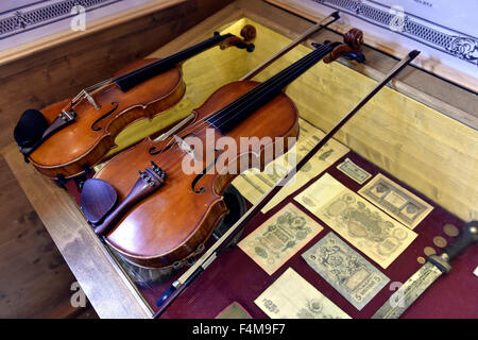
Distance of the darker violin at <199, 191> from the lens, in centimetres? 87 centimetres.
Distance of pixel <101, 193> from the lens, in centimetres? 86 centimetres.
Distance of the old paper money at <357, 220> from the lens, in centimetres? 102 centimetres.
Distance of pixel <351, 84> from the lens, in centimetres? 109 centimetres.
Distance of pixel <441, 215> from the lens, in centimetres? 102 centimetres.
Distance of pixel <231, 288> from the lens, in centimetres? 93 centimetres.
